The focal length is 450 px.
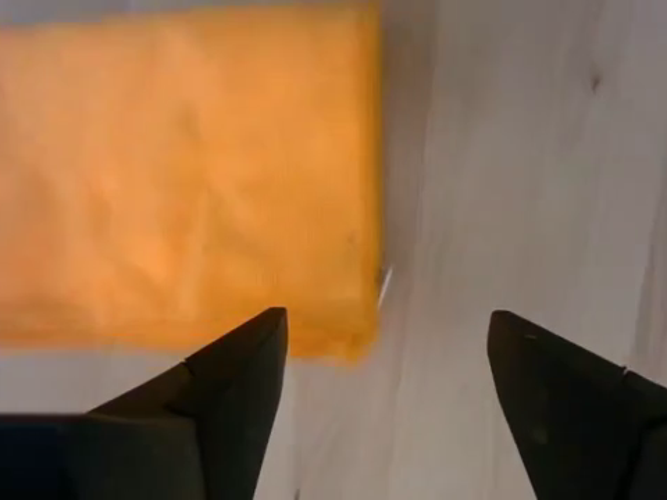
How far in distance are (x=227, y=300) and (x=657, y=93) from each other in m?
0.194

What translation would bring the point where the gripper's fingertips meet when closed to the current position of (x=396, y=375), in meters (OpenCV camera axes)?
(0.014, 0.036, 0.090)

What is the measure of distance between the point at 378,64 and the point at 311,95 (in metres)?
0.030

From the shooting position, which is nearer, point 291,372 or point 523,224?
point 523,224

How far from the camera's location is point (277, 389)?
8.6cm

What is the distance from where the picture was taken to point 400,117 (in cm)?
19.1

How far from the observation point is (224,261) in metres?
0.196

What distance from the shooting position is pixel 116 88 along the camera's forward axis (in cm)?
19.7

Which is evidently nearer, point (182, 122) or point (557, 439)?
point (557, 439)

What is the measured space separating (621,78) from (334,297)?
14.5cm

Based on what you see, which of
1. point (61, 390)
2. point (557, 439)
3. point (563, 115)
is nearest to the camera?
point (557, 439)

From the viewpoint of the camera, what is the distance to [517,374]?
0.286ft

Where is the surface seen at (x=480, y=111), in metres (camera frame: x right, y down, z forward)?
(0.061, -0.057, 0.185)

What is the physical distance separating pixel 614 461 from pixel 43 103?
0.241m

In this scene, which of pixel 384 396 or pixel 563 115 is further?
pixel 384 396

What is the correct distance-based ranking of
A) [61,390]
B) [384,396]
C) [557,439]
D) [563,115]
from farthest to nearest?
[61,390], [384,396], [563,115], [557,439]

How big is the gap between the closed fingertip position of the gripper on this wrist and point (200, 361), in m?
0.049

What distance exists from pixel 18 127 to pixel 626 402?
24.7 cm

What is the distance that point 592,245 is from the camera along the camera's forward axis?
180 millimetres

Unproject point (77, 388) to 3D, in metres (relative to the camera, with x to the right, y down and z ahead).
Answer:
(-0.130, 0.070, 0.231)

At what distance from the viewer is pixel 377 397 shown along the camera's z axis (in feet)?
0.661

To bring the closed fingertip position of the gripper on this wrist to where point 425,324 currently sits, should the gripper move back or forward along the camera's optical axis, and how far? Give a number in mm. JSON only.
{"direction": "forward", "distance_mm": 86}

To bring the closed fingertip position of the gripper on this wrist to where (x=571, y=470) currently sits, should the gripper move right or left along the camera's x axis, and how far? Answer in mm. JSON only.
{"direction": "right", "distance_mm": 24}

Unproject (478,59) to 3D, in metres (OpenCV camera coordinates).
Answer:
(0.060, -0.079, 0.183)

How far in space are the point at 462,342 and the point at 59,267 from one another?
18.7cm

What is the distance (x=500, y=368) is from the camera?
0.096 metres

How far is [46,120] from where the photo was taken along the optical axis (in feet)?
0.673
